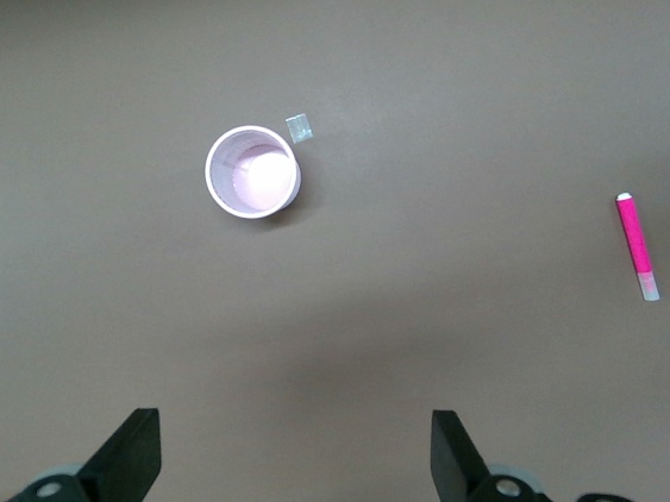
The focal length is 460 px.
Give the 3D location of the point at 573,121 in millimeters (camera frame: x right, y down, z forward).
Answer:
(275, -149, 534)

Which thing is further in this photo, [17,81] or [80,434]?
[80,434]

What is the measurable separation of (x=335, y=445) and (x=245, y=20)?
0.519 metres

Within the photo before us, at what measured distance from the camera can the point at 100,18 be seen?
52.4cm

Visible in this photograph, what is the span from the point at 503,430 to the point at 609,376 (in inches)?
5.63

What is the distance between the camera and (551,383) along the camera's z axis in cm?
56.3

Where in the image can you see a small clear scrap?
(299,129)

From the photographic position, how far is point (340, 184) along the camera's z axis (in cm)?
54.1

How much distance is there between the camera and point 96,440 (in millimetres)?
573

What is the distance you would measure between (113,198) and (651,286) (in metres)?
0.647

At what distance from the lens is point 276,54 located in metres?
0.527

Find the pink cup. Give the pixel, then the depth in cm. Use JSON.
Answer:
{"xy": [251, 169], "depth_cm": 53.6}

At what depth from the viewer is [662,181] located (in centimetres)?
54.0

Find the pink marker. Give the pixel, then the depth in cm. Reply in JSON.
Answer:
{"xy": [638, 244], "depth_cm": 53.9}

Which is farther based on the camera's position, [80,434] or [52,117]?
[80,434]

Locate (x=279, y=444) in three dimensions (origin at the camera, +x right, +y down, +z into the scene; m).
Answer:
(-0.070, 0.240, 0.572)

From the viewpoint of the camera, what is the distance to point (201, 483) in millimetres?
578

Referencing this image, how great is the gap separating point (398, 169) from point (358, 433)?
1.066 ft

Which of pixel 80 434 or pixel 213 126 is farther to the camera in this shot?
pixel 80 434

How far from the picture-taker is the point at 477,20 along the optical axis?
0.523 meters
